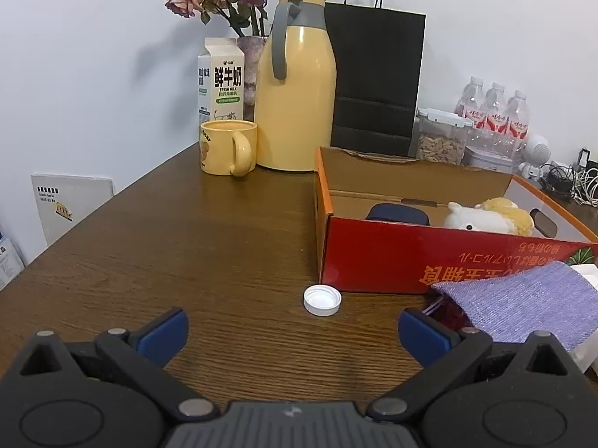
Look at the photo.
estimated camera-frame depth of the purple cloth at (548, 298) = 0.182 metres.
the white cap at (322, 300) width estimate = 0.030 metres.
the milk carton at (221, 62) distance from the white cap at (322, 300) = 0.500 metres.
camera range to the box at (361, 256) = 0.259 metres.
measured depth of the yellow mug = 0.490 metres.
